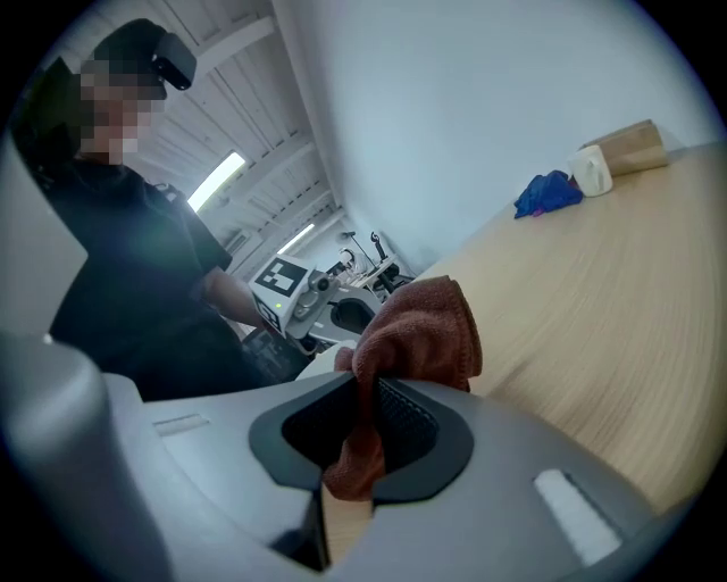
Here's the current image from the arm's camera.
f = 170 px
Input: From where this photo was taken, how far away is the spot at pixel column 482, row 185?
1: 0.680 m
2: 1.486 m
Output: 1
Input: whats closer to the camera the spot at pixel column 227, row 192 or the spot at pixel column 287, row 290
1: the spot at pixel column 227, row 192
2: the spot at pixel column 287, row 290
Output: 2
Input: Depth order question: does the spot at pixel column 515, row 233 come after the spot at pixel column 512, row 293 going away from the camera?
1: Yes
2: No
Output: 1
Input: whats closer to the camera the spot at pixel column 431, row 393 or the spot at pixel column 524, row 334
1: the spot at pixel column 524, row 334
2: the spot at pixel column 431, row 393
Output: 2
